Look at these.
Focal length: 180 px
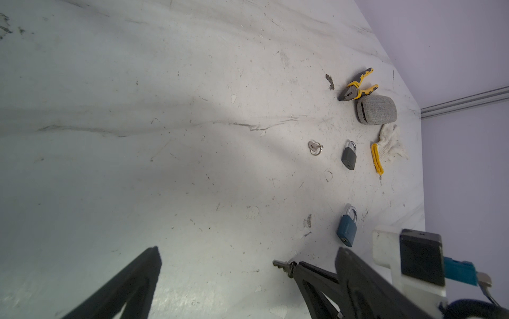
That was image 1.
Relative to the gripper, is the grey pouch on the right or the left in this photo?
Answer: right
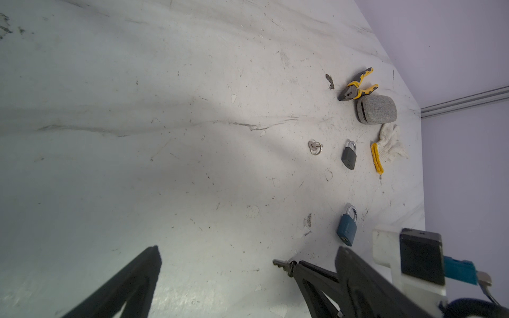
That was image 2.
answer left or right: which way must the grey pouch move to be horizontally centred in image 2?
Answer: left
